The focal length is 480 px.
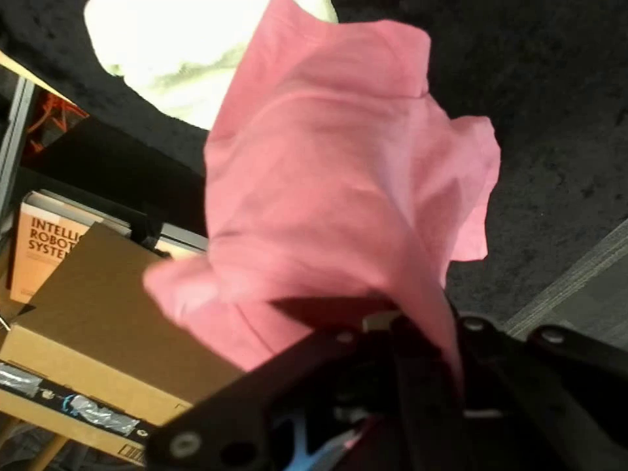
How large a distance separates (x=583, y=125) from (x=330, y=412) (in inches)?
14.55

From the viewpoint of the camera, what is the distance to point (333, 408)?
0.12 metres

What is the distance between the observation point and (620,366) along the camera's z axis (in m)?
0.11

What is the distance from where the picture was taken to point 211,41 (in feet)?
1.02

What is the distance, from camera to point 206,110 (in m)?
0.37

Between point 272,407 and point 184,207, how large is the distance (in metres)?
0.94

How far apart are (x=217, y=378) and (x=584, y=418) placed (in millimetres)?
773

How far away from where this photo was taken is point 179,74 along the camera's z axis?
0.34 metres

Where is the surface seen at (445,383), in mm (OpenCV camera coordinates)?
(26, 29, 94)

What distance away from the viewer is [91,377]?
0.71 metres

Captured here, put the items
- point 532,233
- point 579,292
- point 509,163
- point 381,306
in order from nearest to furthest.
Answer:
point 381,306, point 509,163, point 532,233, point 579,292

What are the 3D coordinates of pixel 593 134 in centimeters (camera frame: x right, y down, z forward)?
(23.2, -8.4, 39.2)

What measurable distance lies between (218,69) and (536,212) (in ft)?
1.00

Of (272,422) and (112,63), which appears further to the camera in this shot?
(112,63)

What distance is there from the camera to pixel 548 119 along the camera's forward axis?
0.39m

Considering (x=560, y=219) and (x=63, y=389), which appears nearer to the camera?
(x=560, y=219)

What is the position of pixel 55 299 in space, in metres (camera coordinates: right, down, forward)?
(-0.385, 0.096, 0.726)

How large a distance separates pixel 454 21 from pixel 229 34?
16.7 centimetres

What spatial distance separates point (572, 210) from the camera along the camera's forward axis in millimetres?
432

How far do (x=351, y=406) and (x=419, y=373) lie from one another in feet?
0.10

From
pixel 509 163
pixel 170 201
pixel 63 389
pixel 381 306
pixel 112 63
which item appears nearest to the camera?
pixel 381 306

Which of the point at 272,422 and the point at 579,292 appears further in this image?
the point at 579,292

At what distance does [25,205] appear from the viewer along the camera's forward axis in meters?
0.89
